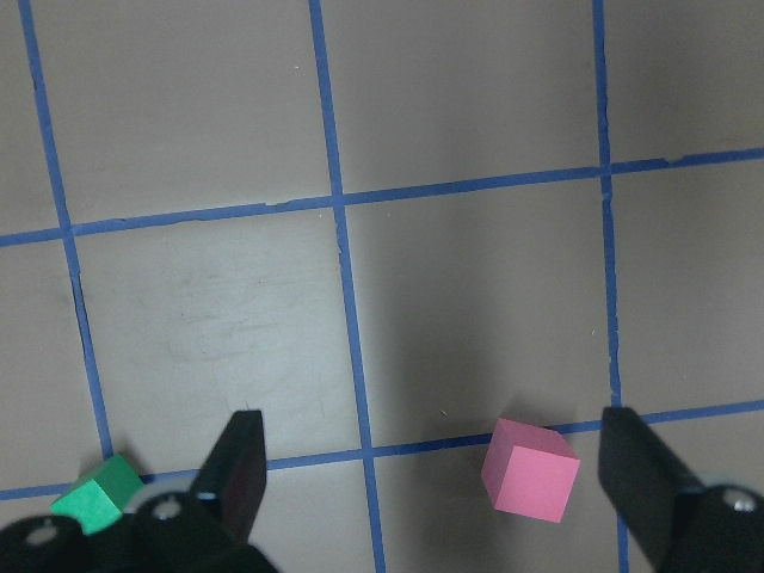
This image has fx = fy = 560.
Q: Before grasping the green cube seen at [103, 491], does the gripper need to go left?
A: yes
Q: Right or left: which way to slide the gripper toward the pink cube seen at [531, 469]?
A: right
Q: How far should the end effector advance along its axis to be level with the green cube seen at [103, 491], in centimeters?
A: 27.4
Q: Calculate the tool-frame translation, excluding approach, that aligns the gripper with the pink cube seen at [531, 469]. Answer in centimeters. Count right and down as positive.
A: [10.1, 18.0]
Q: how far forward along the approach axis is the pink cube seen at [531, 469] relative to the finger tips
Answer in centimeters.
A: 28.6
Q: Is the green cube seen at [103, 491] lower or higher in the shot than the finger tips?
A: lower
